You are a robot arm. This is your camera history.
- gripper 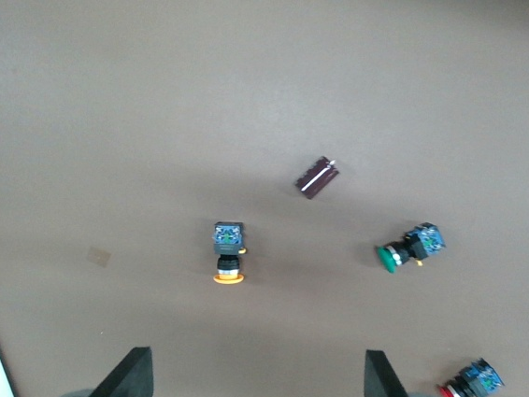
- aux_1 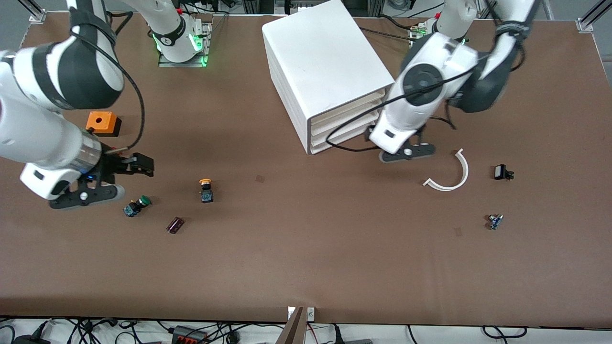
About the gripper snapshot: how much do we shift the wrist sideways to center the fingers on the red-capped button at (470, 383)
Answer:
27 centimeters to the right
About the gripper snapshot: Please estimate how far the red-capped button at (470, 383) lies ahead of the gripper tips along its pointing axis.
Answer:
Roughly 30 centimeters
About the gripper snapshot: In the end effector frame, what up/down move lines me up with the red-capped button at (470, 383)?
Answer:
19 centimeters down
